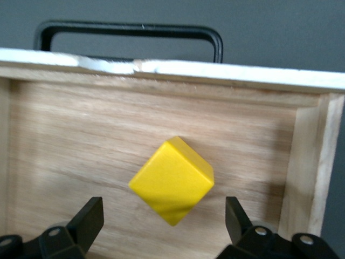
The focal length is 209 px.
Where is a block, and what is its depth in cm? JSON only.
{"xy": [172, 180], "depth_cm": 15.2}
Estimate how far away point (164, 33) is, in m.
0.17
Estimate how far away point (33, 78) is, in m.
0.19
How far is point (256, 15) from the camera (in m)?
0.27
